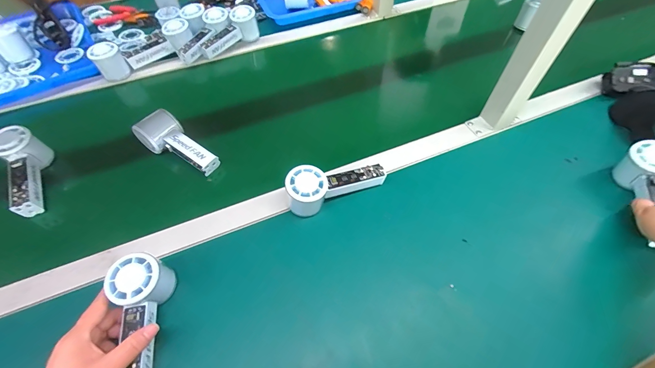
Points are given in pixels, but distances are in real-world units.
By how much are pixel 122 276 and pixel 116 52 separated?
0.51m

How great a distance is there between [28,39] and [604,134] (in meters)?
1.21

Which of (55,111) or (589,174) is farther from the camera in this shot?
(55,111)

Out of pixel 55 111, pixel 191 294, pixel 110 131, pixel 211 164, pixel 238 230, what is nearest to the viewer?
pixel 191 294

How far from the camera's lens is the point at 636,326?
34.6 cm

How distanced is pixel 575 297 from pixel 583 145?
271mm

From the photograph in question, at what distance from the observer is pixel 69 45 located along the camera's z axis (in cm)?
67.9

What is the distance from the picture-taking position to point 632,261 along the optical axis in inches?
15.41

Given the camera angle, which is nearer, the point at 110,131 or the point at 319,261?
the point at 319,261

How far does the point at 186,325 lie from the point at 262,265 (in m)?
0.12

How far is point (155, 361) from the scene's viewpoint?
1.138 ft

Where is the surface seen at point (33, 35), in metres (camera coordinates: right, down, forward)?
(-0.672, -0.339, 0.681)

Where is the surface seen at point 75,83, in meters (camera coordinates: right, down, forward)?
(-0.524, -0.210, 0.617)

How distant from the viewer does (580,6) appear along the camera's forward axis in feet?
1.17

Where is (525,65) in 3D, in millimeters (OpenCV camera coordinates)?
(289, -173, 426)

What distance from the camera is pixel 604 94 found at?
562mm

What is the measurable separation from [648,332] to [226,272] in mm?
525

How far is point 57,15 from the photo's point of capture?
75.1 cm

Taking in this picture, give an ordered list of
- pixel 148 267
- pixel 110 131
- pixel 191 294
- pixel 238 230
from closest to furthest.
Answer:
1. pixel 148 267
2. pixel 191 294
3. pixel 238 230
4. pixel 110 131

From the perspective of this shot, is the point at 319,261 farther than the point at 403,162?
No

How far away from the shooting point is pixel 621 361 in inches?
12.83

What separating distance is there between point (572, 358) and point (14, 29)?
1146 millimetres

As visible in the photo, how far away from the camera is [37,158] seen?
483mm
